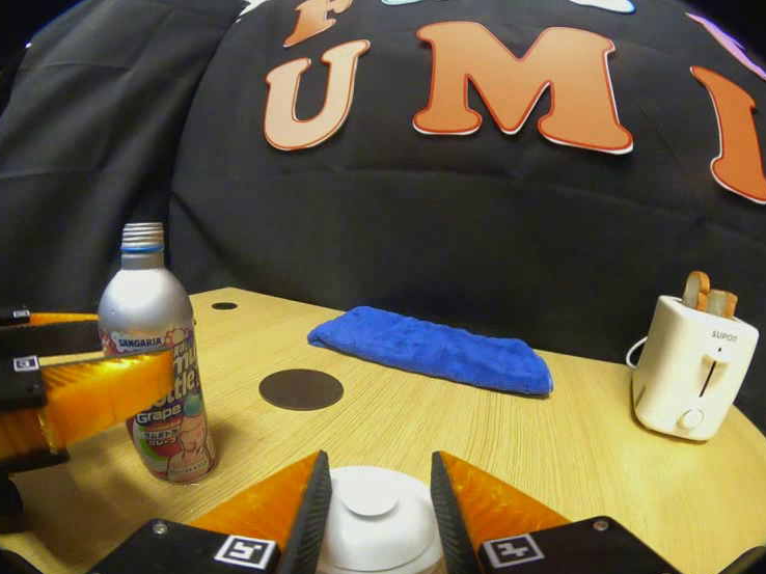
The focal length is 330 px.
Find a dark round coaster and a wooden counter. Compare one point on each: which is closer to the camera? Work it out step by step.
Dark round coaster: pixel (300, 390), depth ≈ 34.7 cm
Wooden counter: pixel (499, 453), depth ≈ 25.6 cm
Compare the depths: 25.6 < 34.7
Answer: wooden counter
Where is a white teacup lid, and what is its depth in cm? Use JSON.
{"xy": [375, 528], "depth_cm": 11.1}
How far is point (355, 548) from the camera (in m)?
0.103
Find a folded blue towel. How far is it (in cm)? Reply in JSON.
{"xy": [437, 351], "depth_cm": 44.9}
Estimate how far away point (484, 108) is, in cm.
39.5
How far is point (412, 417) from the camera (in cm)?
31.3
